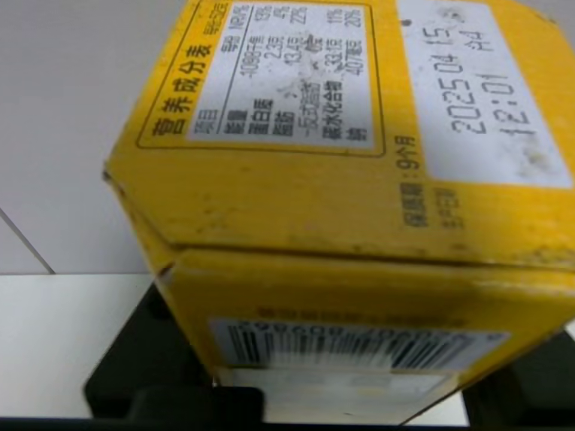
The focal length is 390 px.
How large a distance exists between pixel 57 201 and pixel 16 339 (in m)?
0.100

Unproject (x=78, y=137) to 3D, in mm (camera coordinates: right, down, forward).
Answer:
(-88, -33, 165)

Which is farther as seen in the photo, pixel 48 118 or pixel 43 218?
pixel 43 218

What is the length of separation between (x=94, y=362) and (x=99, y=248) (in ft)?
0.222

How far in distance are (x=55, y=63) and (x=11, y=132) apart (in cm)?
4.4

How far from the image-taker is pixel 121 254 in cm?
24.4

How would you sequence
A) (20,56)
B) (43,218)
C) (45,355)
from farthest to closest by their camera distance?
(45,355)
(43,218)
(20,56)

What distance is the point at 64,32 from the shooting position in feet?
0.419

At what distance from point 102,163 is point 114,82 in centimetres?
4.6

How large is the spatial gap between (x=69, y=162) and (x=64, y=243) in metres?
0.075

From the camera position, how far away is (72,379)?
0.223 meters

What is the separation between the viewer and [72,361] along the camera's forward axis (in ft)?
0.751

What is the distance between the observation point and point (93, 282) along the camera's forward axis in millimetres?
260

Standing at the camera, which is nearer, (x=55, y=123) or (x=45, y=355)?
(x=55, y=123)

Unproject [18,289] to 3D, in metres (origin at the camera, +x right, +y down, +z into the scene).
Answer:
(-0.174, 0.048, 0.253)

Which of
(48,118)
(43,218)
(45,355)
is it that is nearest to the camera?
(48,118)

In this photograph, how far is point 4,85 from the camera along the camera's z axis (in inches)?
5.62

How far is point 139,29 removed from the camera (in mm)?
129

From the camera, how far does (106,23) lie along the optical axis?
12.6cm

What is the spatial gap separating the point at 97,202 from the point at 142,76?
0.279ft

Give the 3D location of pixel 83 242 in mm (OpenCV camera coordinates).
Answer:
(-120, 16, 230)

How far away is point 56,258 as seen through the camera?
0.244m

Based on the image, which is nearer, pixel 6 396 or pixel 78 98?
pixel 78 98
